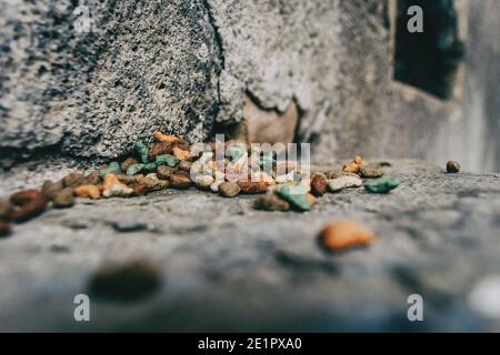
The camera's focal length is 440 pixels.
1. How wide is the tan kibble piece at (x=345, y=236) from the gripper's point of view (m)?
~0.006 meters
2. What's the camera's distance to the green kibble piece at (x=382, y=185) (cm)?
~14.4 centimeters
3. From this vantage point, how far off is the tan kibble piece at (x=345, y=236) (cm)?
~10.2 centimeters
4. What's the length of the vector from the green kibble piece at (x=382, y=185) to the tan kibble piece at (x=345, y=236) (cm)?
~4.8 centimeters
